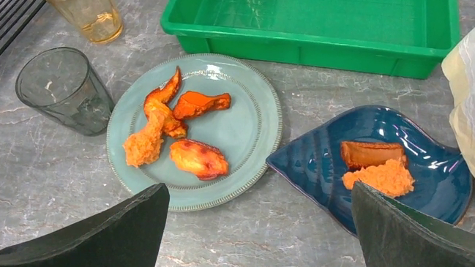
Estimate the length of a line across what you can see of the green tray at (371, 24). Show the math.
Actual size: about 36.5 cm
Edge pixels: (163, 27), (459, 27)
Apparent size = 459 - 163 = 296 px
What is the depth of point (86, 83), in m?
0.345
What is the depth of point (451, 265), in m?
0.072
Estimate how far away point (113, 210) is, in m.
0.108
